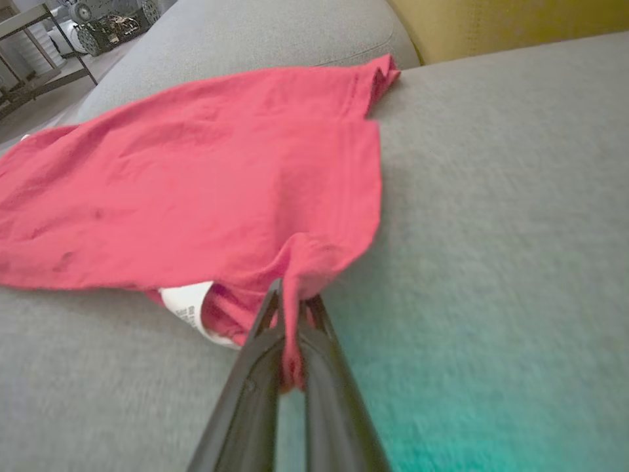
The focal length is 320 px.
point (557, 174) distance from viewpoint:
15 centimetres
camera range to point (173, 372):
12 centimetres
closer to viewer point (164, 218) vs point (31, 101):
point (164, 218)
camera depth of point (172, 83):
46 centimetres
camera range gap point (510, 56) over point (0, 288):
8 centimetres
